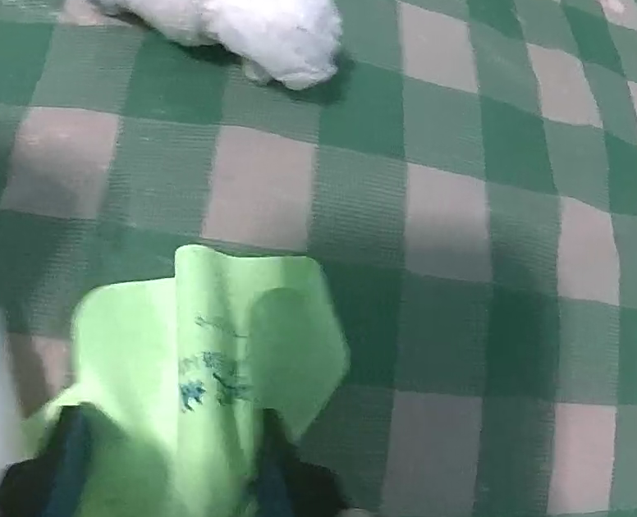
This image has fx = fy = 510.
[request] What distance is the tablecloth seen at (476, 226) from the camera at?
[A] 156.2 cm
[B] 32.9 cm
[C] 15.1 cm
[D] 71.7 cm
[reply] C
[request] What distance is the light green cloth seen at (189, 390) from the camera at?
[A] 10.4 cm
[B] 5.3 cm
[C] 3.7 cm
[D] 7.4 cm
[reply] A
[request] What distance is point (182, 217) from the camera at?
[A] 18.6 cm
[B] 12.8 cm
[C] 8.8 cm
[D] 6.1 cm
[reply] B
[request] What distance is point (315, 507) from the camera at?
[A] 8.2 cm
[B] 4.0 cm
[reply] A
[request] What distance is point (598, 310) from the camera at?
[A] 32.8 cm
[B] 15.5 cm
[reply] B
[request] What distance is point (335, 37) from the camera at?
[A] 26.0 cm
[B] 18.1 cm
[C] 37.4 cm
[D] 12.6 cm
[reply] D
